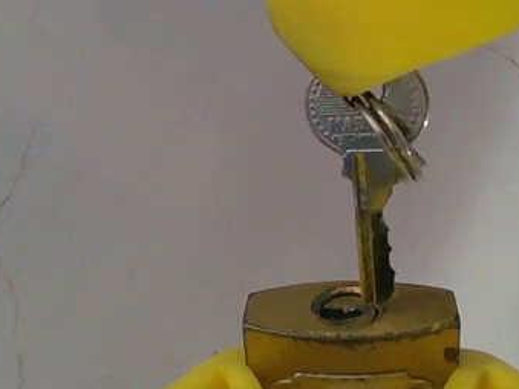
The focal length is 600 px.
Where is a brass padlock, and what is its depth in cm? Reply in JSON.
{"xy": [351, 372], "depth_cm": 8.0}
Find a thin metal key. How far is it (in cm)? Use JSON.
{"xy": [371, 130], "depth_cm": 8.3}
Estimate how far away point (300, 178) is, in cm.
27.2
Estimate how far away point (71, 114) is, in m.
0.346
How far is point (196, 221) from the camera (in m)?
0.277
